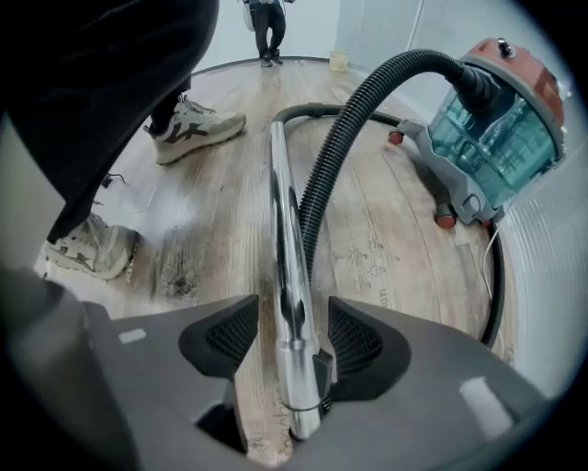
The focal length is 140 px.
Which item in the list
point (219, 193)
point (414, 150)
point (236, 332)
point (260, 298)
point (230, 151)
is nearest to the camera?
point (236, 332)

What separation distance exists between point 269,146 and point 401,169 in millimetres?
333

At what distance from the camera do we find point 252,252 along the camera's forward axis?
7.67 inches

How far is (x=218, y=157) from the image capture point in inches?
11.06

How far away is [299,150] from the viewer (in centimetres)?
28.7

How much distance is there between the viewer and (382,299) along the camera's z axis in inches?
6.78

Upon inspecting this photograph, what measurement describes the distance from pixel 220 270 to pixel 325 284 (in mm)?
149

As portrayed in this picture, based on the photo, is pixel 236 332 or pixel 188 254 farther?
pixel 188 254

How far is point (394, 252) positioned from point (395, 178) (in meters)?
0.189

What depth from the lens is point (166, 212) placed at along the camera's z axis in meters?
0.219

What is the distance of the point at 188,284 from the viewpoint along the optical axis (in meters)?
0.170

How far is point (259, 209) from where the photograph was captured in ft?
0.736

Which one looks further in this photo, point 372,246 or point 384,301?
point 372,246

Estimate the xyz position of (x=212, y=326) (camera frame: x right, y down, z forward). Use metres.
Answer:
(-0.037, 0.043, 0.050)

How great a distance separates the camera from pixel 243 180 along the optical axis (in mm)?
250

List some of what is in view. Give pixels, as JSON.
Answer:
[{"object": "red-and-teal canister vacuum cleaner", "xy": [502, 137]}]

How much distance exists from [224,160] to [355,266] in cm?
33.5

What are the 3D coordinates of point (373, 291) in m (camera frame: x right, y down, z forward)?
(0.115, 0.087, 0.177)
